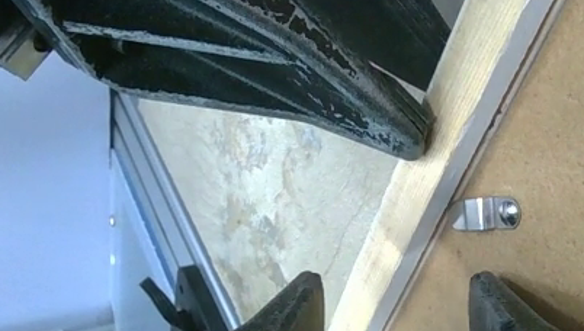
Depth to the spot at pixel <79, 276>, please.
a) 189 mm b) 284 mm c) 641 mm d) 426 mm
c)
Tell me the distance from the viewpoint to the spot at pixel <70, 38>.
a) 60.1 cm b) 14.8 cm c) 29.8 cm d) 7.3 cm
b)
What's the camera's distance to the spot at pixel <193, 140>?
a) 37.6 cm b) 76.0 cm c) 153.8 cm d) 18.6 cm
a)
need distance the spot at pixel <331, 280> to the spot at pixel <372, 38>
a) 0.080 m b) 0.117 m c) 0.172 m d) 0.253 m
b)
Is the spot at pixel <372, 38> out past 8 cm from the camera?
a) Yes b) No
a)
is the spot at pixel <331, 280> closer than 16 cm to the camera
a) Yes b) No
b)
